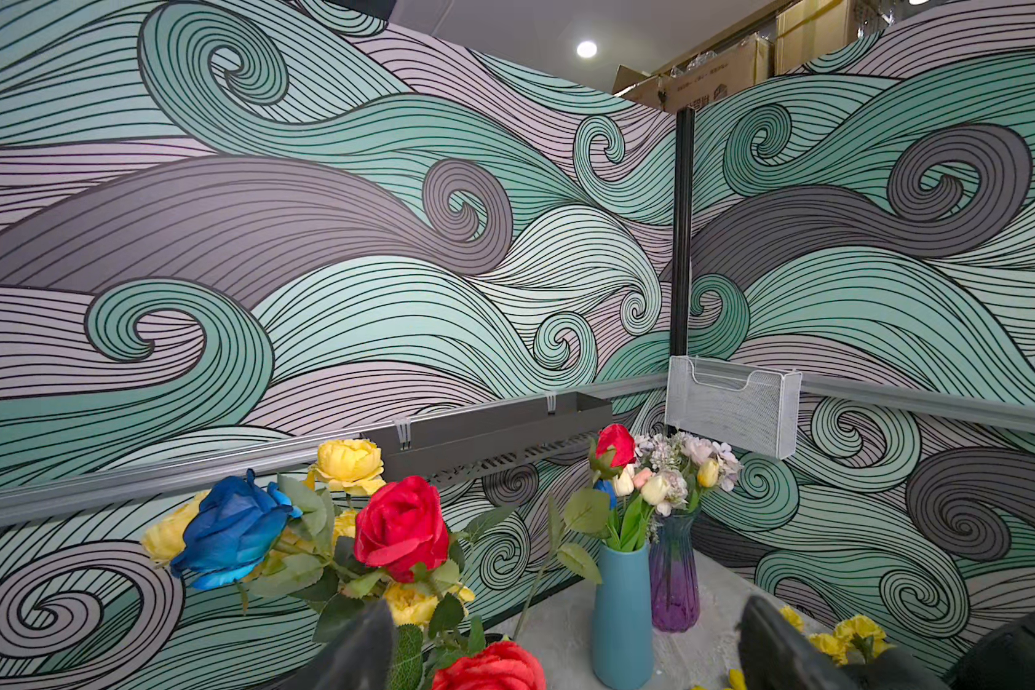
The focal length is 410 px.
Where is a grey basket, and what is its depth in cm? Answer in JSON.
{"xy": [734, 403], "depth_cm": 81.8}
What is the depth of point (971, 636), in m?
0.646
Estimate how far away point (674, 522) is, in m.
0.709
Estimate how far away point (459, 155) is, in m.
0.666
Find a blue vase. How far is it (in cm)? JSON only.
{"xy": [623, 649], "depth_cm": 62.8}
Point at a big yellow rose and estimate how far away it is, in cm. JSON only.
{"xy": [348, 467], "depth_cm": 35.4}
